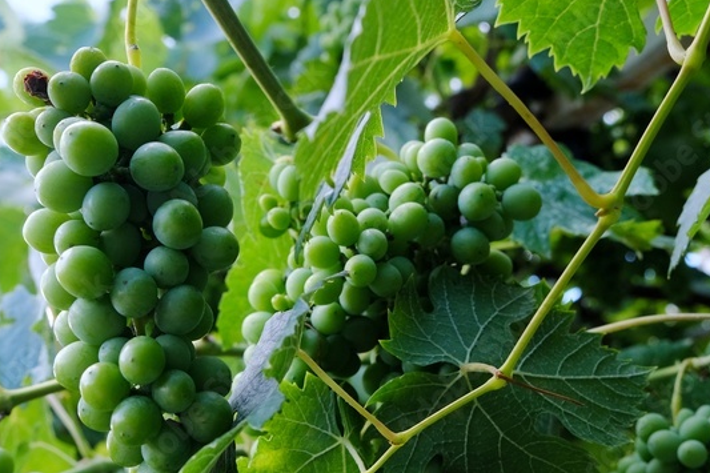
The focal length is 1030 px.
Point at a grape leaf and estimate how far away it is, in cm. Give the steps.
Pixel: (544, 364)
Edges: (400, 297), (640, 409)
Apparent span = sqrt((640 - 400)^2 + (409 - 297)^2) = 265 px
True span ≈ 9.8 cm
Distance = focal length * true span / apparent span = 1030 * 9.8 / 265 = 38.1 cm
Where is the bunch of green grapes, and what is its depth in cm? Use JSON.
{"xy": [131, 248], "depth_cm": 35.1}
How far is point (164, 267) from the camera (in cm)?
34.2
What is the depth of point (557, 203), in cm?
52.3
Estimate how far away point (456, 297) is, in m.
0.385
